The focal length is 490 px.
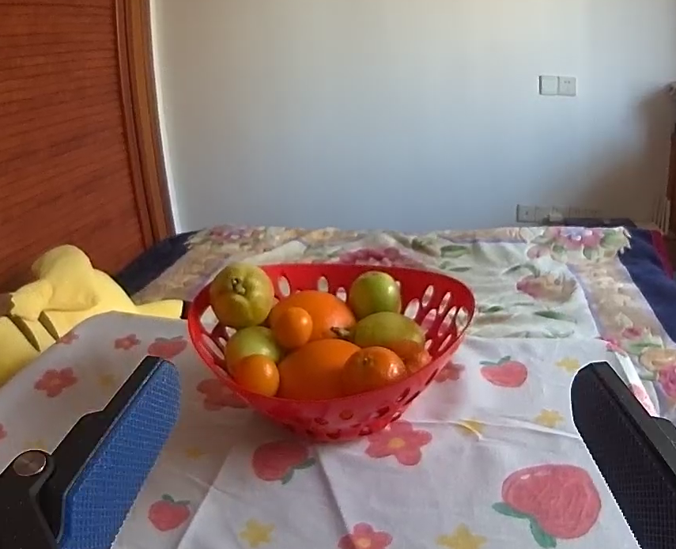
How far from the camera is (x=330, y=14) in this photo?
1933mm

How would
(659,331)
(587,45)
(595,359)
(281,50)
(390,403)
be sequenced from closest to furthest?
(390,403) < (595,359) < (659,331) < (587,45) < (281,50)

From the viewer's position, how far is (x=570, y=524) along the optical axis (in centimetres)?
28.3

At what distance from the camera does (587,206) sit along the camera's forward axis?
6.731 ft

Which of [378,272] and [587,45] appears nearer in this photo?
[378,272]

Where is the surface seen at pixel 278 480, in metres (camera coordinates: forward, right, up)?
(0.359, -0.048, -0.163)

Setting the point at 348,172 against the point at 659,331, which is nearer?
the point at 659,331

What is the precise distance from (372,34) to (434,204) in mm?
829

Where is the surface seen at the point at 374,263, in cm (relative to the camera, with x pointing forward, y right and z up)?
(137.2, 10.2, 3.2)

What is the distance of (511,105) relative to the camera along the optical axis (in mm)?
1941

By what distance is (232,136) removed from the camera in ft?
7.510

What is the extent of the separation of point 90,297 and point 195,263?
564 mm

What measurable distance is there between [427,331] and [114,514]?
39.6 centimetres

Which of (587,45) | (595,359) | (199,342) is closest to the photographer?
(199,342)

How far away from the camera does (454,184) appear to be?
2.154 metres

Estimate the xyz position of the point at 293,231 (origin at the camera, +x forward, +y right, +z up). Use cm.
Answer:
(160.7, -14.7, 14.1)

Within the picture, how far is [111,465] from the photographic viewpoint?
81mm

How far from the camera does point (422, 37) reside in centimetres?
189.7

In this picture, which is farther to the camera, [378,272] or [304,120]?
[304,120]

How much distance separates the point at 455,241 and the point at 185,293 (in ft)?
2.636

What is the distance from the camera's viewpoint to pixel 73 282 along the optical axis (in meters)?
0.798

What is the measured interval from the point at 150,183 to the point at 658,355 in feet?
4.772

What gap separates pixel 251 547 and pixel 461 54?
2.039 m
